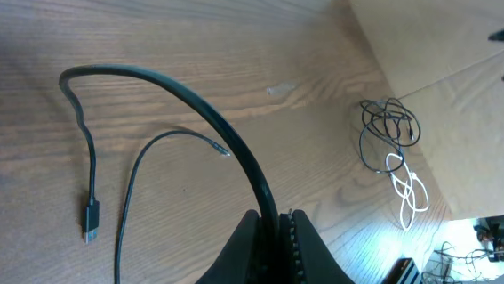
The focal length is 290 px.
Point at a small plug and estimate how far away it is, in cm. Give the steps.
Pixel: (91, 222)
Edges: (87, 243), (94, 199)
Apparent size = √((94 − 87)² + (243 − 199)²) = 45 px
Actual size ≈ 4.3 cm
Depth = focal length × actual size / apparent size = 290 × 4.3 / 45 = 27.7 cm
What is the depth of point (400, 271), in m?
0.591
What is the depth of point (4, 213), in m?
0.256
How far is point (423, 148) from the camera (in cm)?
89.4
